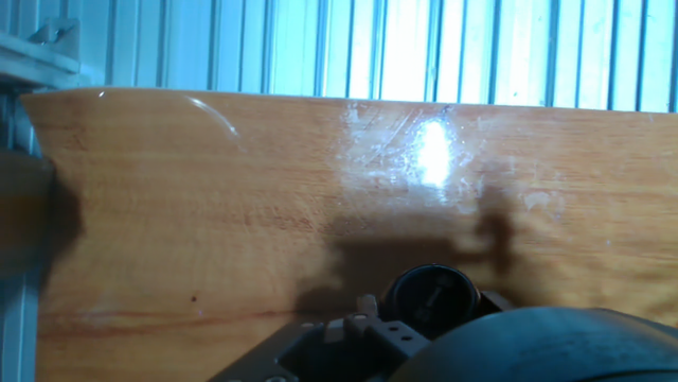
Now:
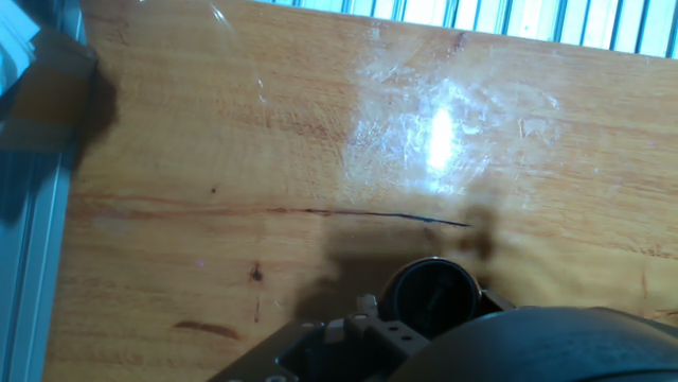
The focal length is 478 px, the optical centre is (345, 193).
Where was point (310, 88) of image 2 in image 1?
[289, 179]
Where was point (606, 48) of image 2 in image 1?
[604, 108]
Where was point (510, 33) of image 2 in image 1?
[497, 102]
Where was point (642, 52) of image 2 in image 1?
[644, 109]
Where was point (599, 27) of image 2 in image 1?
[593, 86]
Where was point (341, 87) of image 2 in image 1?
[322, 175]
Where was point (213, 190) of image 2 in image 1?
[193, 298]
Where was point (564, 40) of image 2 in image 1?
[557, 104]
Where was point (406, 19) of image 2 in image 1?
[384, 97]
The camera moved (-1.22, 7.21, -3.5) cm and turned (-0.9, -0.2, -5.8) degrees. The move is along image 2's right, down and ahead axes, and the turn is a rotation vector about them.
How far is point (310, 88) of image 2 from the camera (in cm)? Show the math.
In image 1: (289, 179)
Lens distortion: small
Corrected for the turn = (289, 179) rotated by (0.9, 0.2, 5.8) degrees = (293, 166)
Shift in y = 166 − 88 = 78 px
Pixels from centre = 166 − 193 = -27 px
Depth = (focal length × move down − pixels from centre × move ahead) ÷ shift = (478 × 7.21 − (-27) × (-3.5)) ÷ 78 = (3446.38 − 94.5) ÷ 78 = 3351.88 ÷ 78 = 43.0 cm
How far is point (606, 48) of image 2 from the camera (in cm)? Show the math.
In image 1: (604, 108)
Lens distortion: small
Corrected for the turn = (604, 108) rotated by (0.9, 0.2, 5.8) degrees = (614, 127)
Shift in y = 127 − 48 = 79 px
Pixels from centre = 127 − 193 = -66 px
Depth = (focal length × move down − pixels from centre × move ahead) ÷ shift = (478 × 7.21 − (-66) × (-3.5)) ÷ 79 = (3446.38 − 231) ÷ 79 = 3215.38 ÷ 79 = 40.7 cm
